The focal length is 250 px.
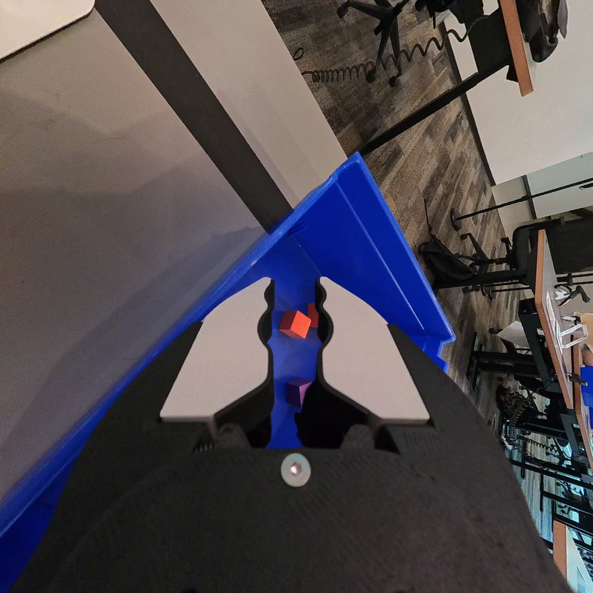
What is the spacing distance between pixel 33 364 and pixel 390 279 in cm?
26.7

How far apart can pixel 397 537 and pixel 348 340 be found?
0.169 ft

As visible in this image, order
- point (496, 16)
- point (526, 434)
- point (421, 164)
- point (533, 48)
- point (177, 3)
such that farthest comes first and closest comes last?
point (526, 434), point (421, 164), point (533, 48), point (496, 16), point (177, 3)

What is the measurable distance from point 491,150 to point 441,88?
1.294 metres

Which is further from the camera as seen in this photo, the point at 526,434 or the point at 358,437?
the point at 526,434

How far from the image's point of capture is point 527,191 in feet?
12.511

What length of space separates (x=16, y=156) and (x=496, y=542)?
0.251 meters

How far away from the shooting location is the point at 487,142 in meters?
3.400

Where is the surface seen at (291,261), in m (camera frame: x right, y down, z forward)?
(-0.005, -0.037, 0.264)

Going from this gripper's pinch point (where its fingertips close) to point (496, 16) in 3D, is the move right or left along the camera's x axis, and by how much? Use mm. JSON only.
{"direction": "right", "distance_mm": 692}

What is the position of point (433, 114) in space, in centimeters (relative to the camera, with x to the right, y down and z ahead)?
(141.2, -187.8, 257.0)

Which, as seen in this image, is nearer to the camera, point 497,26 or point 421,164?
point 497,26

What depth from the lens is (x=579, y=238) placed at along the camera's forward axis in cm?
220.8

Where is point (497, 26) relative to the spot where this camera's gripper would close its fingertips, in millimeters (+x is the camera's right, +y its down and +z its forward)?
(706, -938, 729)

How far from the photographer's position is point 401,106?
83.41 inches

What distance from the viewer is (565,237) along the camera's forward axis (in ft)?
7.334

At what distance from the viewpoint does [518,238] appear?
228.0 cm

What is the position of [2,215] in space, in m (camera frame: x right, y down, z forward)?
(-0.163, -0.045, 0.138)

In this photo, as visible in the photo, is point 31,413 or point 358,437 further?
point 31,413

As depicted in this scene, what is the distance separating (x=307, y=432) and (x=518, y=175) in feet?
15.868

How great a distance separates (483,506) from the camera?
0.048 metres

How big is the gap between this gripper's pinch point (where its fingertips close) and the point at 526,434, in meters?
4.865

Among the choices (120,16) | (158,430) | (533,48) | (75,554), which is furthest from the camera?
(533,48)

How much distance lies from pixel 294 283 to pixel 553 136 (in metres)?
4.618

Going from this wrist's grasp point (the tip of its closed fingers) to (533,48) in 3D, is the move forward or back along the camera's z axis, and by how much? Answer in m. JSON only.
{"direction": "forward", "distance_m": 0.829}

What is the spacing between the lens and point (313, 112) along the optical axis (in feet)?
1.017

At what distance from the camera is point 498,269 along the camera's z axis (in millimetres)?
3699
